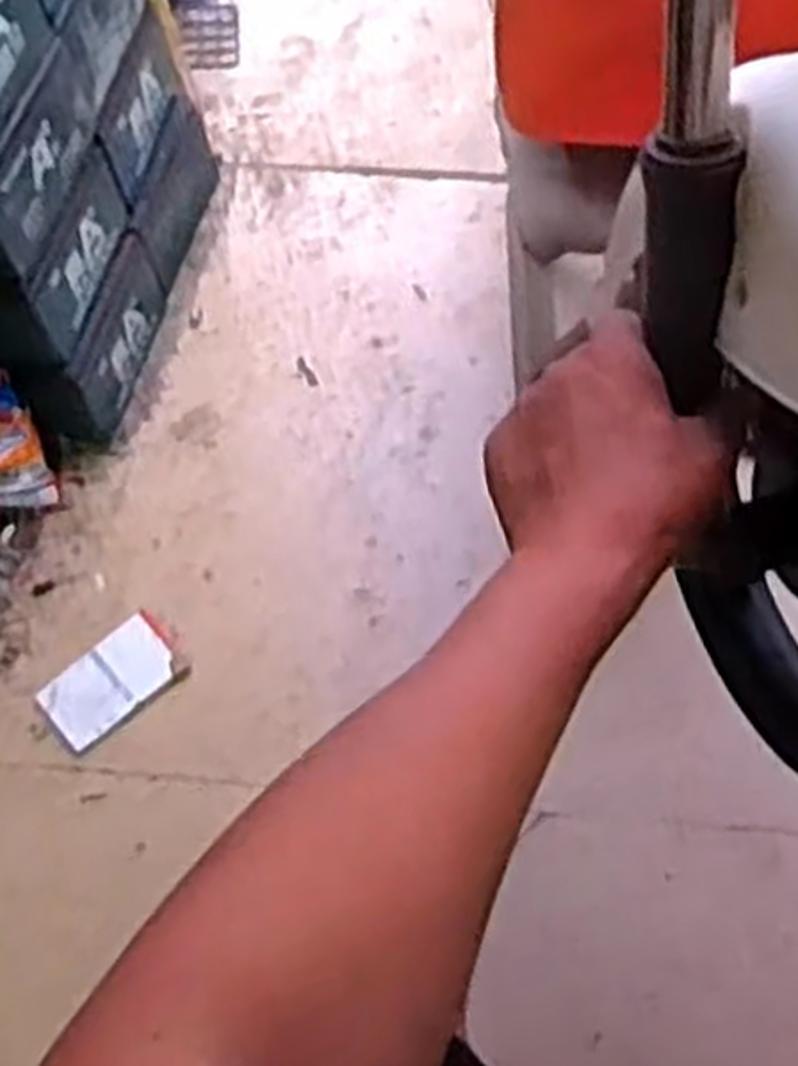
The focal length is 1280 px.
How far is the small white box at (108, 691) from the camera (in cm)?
97.2
